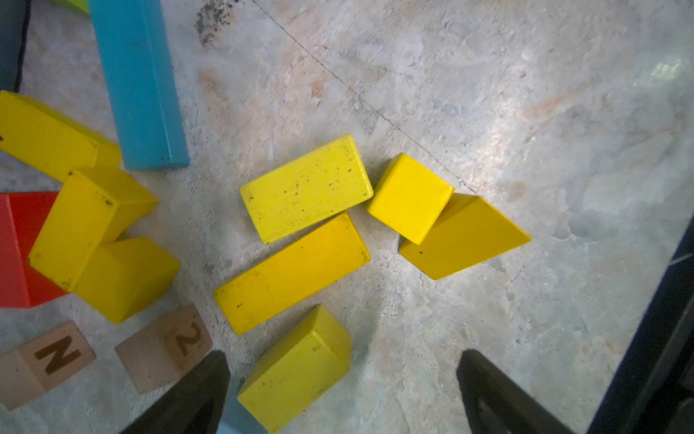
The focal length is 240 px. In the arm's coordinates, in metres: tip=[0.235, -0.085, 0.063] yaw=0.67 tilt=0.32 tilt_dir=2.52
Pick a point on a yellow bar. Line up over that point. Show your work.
Yellow bar: at (331, 252)
Going straight down, the gripper lands at: (351, 291)
Offset right in the image ≈ -0.010 m
Offset up in the image ≈ 0.027 m
Image right, in the arm's axes = (cos(yaw), sin(yaw)) = (cos(0.67), sin(0.67)) = (0.784, 0.621)
Image up, in the arm's axes = (-sin(yaw), cos(yaw)) = (-0.621, 0.784)
Move = offset right × image right + offset up × image up = -0.010 × (0.784, 0.621) + 0.027 × (-0.621, 0.784) = (-0.025, 0.015) m
Goal = tip + move = (0.235, -0.085) + (-0.025, 0.015) = (0.210, -0.070) m
Distance to move = √((-0.025)² + 0.015²) = 0.029 m
Lined up before moving (within 0.02 m)? 0.029 ≥ 0.02, so no
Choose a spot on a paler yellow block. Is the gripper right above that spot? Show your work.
Paler yellow block: at (321, 184)
Going straight down, the gripper lands at: (351, 291)
Offset right in the image ≈ -0.012 m
Offset up in the image ≈ 0.062 m
Image right, in the arm's axes = (cos(yaw), sin(yaw)) = (cos(0.67), sin(0.67)) = (0.784, 0.621)
Image up, in the arm's axes = (-sin(yaw), cos(yaw)) = (-0.621, 0.784)
Move = offset right × image right + offset up × image up = -0.012 × (0.784, 0.621) + 0.062 × (-0.621, 0.784) = (-0.048, 0.041) m
Goal = tip + move = (0.235, -0.085) + (-0.048, 0.041) = (0.187, -0.044) m
Distance to move = √((-0.048)² + 0.041²) = 0.063 m
Lined up (within 0.02 m)? 0.063 ≥ 0.02, so no
